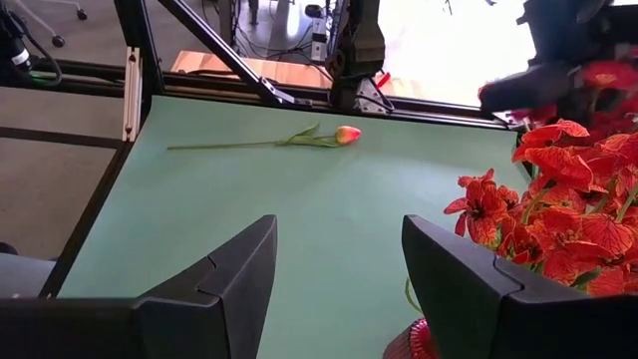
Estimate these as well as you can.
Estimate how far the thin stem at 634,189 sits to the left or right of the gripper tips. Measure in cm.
right by 13.7 centimeters
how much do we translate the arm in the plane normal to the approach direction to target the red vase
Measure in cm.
right by 7.9 centimeters and down by 20.2 centimeters
